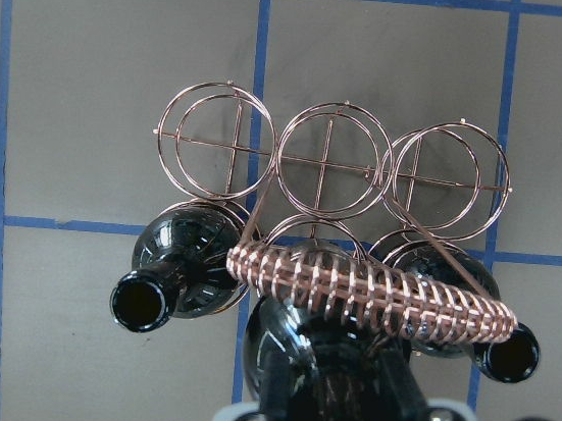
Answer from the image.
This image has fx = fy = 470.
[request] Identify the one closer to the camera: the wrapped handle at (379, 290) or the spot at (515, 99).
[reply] The wrapped handle at (379, 290).
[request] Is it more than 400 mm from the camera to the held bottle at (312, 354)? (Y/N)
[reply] N.
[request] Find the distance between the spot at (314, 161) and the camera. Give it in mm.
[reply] 449 mm.
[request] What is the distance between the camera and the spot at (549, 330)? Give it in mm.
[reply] 461 mm.
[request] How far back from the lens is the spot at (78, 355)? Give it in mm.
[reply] 484 mm.
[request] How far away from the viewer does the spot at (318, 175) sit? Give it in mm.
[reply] 454 mm.
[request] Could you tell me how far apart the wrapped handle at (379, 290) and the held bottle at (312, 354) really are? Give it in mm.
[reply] 38 mm.
